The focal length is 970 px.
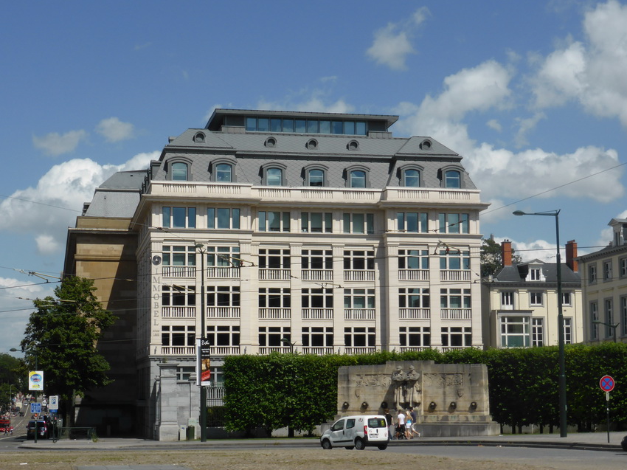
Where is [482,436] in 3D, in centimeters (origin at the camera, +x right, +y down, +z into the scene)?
(840, 999, 4786)

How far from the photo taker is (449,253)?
7049 cm

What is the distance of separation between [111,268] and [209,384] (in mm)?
33108

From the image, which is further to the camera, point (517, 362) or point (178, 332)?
point (178, 332)

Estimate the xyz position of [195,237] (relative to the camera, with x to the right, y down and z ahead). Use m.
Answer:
(-8.26, 0.21, 67.45)

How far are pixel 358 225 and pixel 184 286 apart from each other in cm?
1383

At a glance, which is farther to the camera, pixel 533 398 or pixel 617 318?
pixel 617 318

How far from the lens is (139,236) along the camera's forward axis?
251 ft

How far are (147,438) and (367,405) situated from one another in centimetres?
1816

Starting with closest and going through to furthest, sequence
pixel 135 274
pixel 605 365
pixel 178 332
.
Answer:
pixel 605 365, pixel 178 332, pixel 135 274

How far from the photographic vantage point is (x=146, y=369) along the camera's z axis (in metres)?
68.0

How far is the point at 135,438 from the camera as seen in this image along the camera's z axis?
62.7 meters

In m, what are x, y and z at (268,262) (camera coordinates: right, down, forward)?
(-3.27, 1.97, 69.71)

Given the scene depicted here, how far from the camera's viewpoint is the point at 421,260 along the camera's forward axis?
70472 millimetres

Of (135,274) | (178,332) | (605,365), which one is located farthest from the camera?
(135,274)

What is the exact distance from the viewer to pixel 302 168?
71.5 m

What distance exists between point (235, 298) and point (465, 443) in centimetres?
2851

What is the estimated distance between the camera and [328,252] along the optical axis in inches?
2788

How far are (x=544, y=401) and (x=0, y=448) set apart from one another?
94.4ft

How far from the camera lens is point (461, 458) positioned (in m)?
31.0

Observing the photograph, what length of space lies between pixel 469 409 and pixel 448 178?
26.8m

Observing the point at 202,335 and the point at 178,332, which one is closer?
the point at 202,335

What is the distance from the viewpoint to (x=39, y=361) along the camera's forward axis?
214 feet
